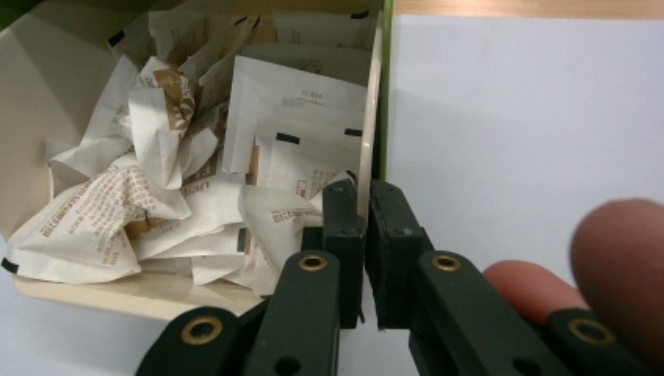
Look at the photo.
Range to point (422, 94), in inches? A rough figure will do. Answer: around 10 in
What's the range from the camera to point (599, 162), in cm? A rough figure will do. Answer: around 20 cm
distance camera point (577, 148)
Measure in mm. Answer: around 209 mm
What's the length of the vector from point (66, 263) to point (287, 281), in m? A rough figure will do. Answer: around 0.09 m
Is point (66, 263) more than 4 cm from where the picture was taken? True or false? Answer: true
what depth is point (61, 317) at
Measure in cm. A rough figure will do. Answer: around 18 cm
